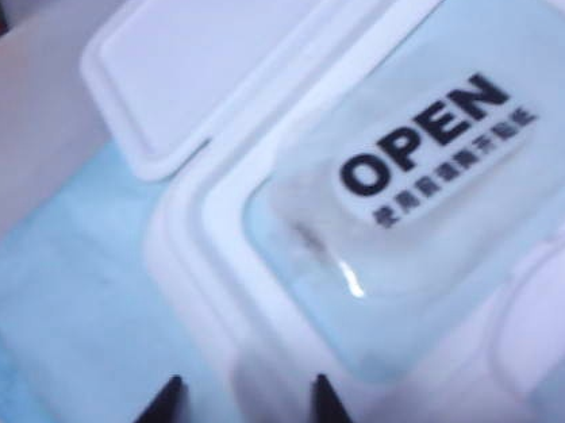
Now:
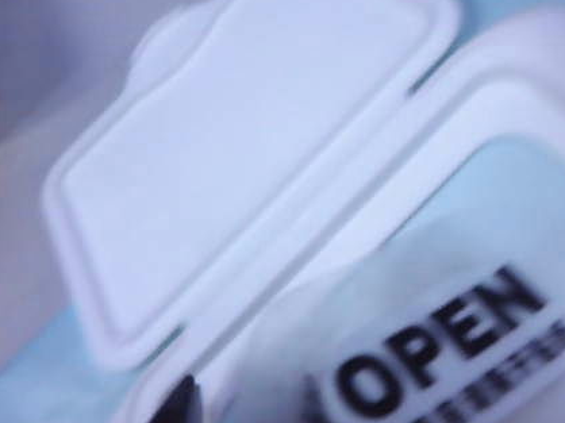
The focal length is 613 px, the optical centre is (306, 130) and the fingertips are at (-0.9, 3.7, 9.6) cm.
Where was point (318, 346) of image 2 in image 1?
[324, 152]
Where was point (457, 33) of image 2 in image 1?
out of view
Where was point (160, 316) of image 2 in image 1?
[189, 135]
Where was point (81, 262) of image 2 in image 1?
[118, 106]
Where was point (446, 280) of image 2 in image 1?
[428, 90]
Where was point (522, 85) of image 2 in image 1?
out of view
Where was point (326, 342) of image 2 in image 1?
[331, 148]
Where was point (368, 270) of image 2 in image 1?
[365, 87]
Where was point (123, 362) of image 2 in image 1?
[160, 173]
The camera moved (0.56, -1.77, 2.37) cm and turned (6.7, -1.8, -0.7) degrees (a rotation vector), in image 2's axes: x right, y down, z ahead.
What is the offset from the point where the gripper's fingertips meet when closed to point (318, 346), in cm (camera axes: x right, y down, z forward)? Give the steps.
In image 1: (324, 152)
Lens distortion: small
Without the rotation = (324, 152) rotated by (-6.7, 1.8, 0.7) degrees = (343, 225)
Parallax in y = 225 - 346 = -121 px
Pixels from centre = 225 - 130 = 95 px
Depth = (focal length · move down - pixels from centre · move ahead) / parallax = (613 · (-1.77) - 95 · 2.37) / (-121) = (-1085.01 - 225.15) / (-121) = -1310.16 / (-121) = 10.8 cm
Right of the camera = (x - centre x) · depth / focal length = (318 - 306) · 10.8 / 613 = 0.2 cm
Down from the camera = (y - centre y) · depth / focal length = (346 - 130) · 10.8 / 613 = 3.8 cm
Offset = (right, down, depth) - fingertips = (0.2, 3.8, 10.8) - (-0.9, 3.7, 9.6) = (1.1, 0.1, 1.2) cm
Would the fingertips close on that exact spot? maybe
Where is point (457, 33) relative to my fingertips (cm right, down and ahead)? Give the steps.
In image 1: out of view, so can't triangulate
Depth by eye ≈ 11.7 cm
Right of the camera = (x - centre x) · depth / focal length = (457 - 306) · 11.7 / 613 = 2.9 cm
Down from the camera = (y - centre y) · depth / focal length = (33 - 130) · 11.7 / 613 = -1.9 cm
Offset = (right, down, depth) - fingertips = (2.9, -1.9, 11.7) - (-0.9, 3.7, 9.6) = (3.8, -5.6, 2.1) cm
Would the fingertips close on that exact spot? no
